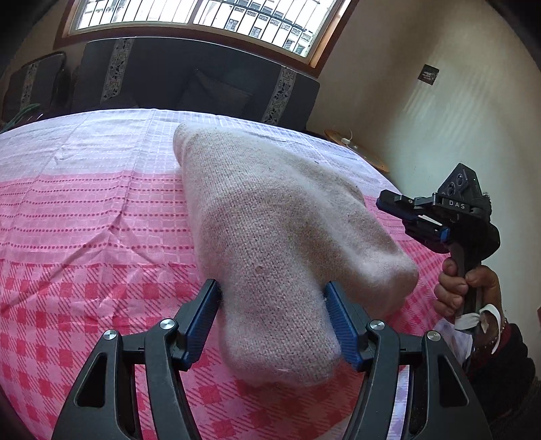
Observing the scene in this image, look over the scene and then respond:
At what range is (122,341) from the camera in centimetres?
6.1

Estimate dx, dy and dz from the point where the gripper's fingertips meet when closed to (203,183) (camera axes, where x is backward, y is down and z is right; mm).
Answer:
(-12, -68, -49)

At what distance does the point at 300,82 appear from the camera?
1129mm

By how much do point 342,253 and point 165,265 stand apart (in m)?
0.138

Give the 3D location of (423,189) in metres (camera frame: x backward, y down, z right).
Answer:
(-1.256, -0.310, 1.155)

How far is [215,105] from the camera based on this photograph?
0.962 meters

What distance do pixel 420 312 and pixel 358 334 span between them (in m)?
0.262

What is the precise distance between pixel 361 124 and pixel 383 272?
1.982 m

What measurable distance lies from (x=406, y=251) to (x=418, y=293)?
0.096 m

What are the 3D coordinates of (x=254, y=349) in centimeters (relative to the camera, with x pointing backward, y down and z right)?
(-8.6, 5.6, -0.8)

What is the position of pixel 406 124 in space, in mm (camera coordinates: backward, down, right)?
(-1301, -878, 1119)

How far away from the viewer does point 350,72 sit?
129.0 centimetres

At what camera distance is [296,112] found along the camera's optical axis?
1257 millimetres

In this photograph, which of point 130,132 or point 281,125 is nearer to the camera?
point 130,132

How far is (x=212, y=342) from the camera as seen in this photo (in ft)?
0.420

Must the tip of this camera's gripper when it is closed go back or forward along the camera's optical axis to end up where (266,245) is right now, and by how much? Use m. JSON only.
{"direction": "back", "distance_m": 0.019}

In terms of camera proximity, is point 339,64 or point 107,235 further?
point 339,64

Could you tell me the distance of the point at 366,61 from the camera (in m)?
1.221

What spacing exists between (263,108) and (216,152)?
3.997 feet

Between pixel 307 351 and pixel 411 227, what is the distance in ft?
0.779

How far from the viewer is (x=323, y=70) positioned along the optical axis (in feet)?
4.096

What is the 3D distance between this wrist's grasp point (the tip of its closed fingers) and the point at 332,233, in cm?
5.7

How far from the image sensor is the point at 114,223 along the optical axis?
6.10 inches

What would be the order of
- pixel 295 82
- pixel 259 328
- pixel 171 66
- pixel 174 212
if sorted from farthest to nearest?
pixel 295 82, pixel 171 66, pixel 174 212, pixel 259 328

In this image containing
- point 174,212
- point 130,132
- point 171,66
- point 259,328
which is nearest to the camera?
point 259,328

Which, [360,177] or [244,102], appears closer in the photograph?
[360,177]

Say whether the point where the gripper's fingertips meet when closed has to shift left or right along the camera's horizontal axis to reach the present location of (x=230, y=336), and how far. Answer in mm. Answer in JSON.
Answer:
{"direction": "left", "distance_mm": 20}
